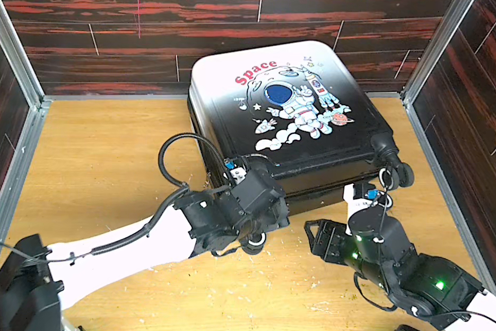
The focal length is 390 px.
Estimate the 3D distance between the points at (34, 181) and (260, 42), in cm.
71.2
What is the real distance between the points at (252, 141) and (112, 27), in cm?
51.4
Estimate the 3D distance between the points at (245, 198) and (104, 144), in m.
0.652
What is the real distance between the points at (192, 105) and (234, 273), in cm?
41.9
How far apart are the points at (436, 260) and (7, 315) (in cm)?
55.5
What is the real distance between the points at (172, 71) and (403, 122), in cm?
71.4
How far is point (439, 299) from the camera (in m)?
0.498
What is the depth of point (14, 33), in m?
1.068
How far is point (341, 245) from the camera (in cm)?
65.5
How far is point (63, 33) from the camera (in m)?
1.062
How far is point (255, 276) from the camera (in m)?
0.875
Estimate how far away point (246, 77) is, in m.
0.943
